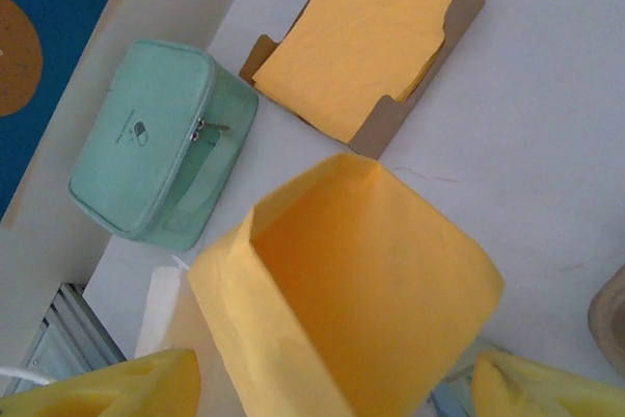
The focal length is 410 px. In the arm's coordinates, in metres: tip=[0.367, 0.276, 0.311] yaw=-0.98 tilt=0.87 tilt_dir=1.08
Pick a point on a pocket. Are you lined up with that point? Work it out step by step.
Pocket: pixel (353, 285)
Going straight down, the gripper lands at: (336, 368)
Error right in the picture ≈ -0.004 m
Error up in the picture ≈ 0.022 m
Picture right, in the arm's axes = (cos(yaw), sin(yaw)) = (cos(-0.98), sin(-0.98)) = (0.557, -0.830)
Picture up, in the arm's axes = (-sin(yaw), cos(yaw)) = (0.830, 0.557)
Move = error right · picture right + error up · picture up = -0.004 · (0.557, -0.830) + 0.022 · (0.830, 0.557) = (0.016, 0.016) m
Target = tip + move = (0.367, 0.276) + (0.016, 0.016) = (0.383, 0.292) m
Length of the move = √(0.016² + 0.016²) = 0.023 m
Lined up (within 0.02 m)? 0.023 ≥ 0.02, so no
